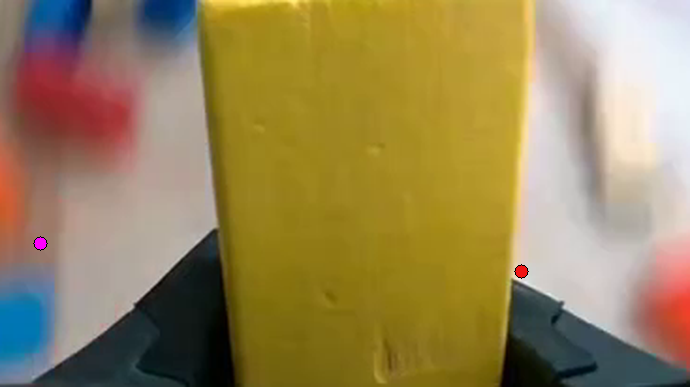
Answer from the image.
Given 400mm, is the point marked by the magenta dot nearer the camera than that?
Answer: yes
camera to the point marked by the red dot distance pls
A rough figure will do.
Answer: roughly 267mm
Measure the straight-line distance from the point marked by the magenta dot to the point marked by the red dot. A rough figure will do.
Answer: roughly 205mm
